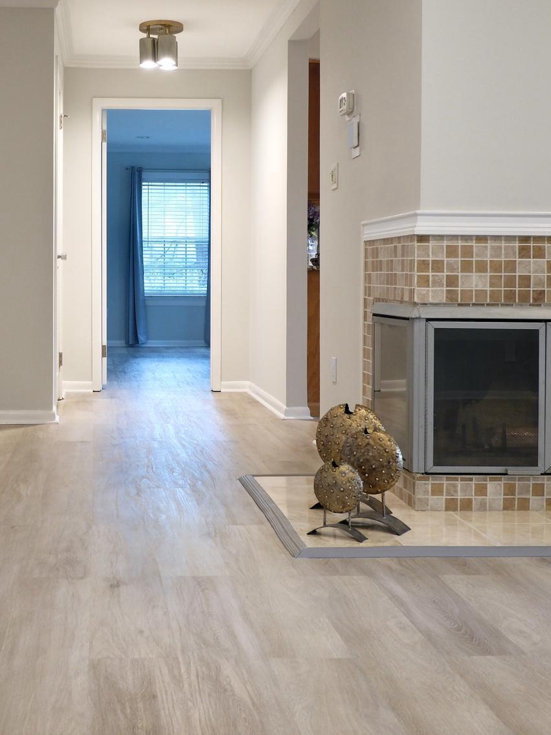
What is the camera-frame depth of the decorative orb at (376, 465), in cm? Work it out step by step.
Edge pixels: (373, 430), (372, 494)
Actual span parallel to the image plane ~ 20.7 cm
Apparent span = sqrt((373 - 372)**2 + (494 - 430)**2) = 64 px
Focal length ~ 990 px
Distance = focal length * actual span / apparent span = 990 * 20.7 / 64 = 320.2 cm
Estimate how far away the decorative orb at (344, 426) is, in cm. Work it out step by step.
Edge pixels: (318, 453), (373, 411)
Actual span parallel to the image plane ~ 24.0 cm
Apparent span = sqrt((373 - 318)**2 + (453 - 411)**2) = 69 px
Distance = focal length * actual span / apparent span = 990 * 24.0 / 69 = 344.3 cm
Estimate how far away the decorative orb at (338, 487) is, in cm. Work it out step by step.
Edge pixels: (337, 463), (337, 513)
Actual span parallel to the image plane ~ 15.4 cm
Apparent span = 513 - 463 = 50 px
Distance = focal length * actual span / apparent span = 990 * 15.4 / 50 = 304.9 cm
